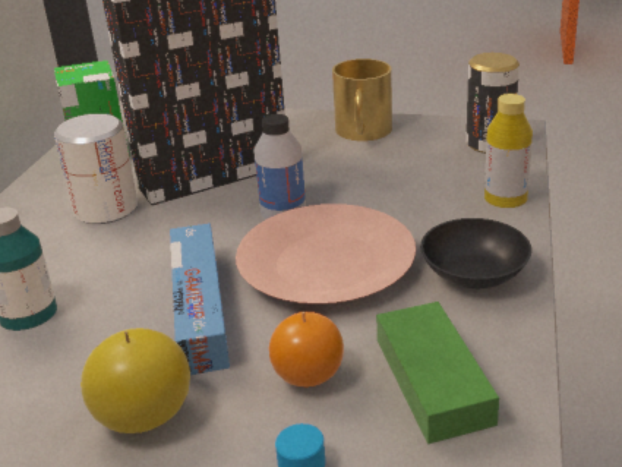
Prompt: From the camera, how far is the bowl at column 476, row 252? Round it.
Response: roughly 87 cm

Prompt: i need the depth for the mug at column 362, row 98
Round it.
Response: roughly 107 cm

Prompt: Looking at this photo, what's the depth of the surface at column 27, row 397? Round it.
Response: roughly 74 cm

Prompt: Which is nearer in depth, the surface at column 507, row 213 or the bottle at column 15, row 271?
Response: the bottle at column 15, row 271

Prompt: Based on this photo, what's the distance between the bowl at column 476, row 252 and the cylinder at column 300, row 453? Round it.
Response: roughly 34 cm

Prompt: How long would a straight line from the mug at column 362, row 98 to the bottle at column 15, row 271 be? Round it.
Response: roughly 49 cm

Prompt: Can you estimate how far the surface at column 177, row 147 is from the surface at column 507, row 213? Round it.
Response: roughly 40 cm

